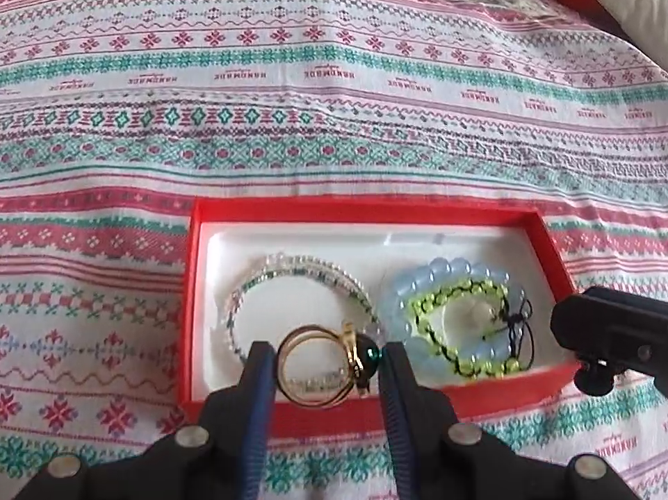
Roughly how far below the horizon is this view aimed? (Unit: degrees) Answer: 54
